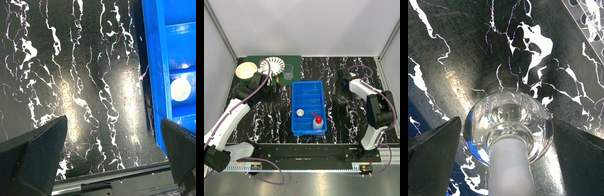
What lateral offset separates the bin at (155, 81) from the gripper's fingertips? right 2.9 in
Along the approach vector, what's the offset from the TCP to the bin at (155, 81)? approximately 5.4 in
